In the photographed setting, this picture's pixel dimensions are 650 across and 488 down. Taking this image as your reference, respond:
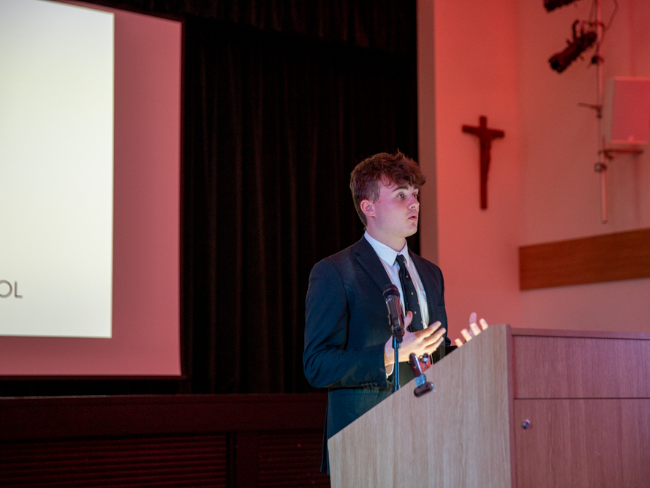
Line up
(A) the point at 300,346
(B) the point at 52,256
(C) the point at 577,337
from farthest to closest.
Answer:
1. (A) the point at 300,346
2. (B) the point at 52,256
3. (C) the point at 577,337

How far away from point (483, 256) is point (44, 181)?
2.92 meters

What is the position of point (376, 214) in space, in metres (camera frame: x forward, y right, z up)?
(2.18, 0.15, 0.09)

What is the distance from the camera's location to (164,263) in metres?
4.36

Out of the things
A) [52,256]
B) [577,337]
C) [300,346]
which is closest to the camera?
[577,337]

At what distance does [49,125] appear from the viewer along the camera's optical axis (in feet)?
13.5

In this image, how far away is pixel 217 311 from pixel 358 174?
2.76 metres

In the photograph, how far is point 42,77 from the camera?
4.10 m

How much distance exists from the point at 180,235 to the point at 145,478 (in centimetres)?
138

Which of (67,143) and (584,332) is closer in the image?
(584,332)

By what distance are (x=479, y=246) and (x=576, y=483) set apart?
3762mm

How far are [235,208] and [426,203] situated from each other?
52.7 inches

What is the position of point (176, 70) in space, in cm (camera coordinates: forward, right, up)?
(454, -90, 105)

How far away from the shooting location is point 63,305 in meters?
3.97

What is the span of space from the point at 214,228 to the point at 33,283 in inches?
48.9

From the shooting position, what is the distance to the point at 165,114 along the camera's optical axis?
14.7 feet

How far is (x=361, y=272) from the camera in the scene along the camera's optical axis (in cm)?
209

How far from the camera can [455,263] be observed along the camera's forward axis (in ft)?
16.8

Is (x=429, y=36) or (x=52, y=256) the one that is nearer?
(x=52, y=256)

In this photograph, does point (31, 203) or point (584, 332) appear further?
point (31, 203)

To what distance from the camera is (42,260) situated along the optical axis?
3.96 meters

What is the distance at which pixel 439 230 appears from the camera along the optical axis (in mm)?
5085

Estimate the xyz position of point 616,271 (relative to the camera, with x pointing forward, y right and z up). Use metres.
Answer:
(4.59, 1.79, -0.17)
